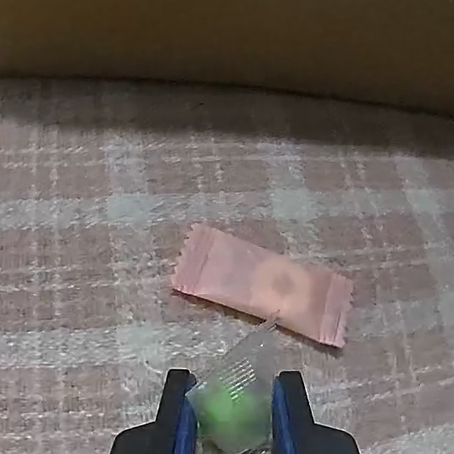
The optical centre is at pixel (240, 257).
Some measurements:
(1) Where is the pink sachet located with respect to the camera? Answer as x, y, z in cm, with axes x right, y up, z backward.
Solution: 0.8, -0.9, -14.0
